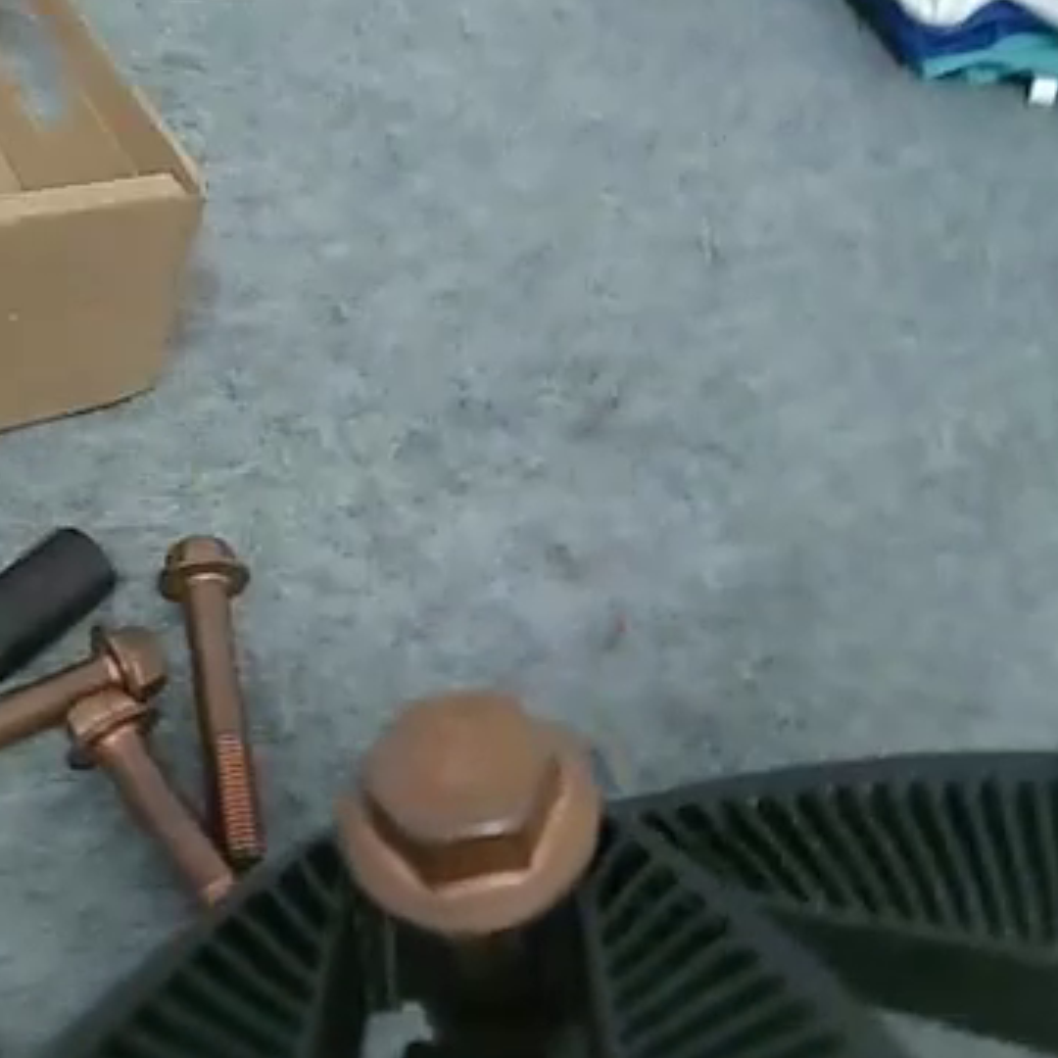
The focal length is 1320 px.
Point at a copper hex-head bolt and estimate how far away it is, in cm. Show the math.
Location: (468, 824)
Edges: (368, 752), (571, 883)
Span in pixels = sqrt((571 - 368)^2 + (883 - 752)^2) = 242 px
Physical span: about 2.0 cm
Distance from the camera = focal length * physical span / span in pixels = 1320 * 2.0 / 242 = 10.9 cm
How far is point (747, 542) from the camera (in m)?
0.39
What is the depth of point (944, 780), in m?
0.13
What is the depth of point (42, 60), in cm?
39.2
